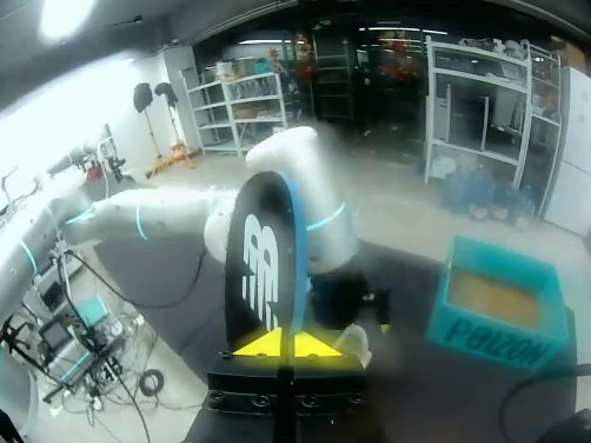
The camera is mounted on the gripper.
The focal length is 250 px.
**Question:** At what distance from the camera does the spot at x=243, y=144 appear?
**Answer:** About 437.7 centimetres

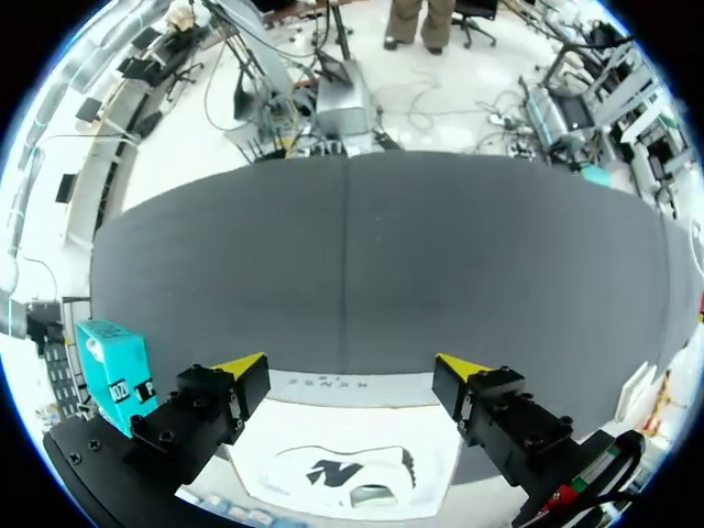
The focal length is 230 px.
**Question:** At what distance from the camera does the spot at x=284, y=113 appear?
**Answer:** About 107.7 centimetres

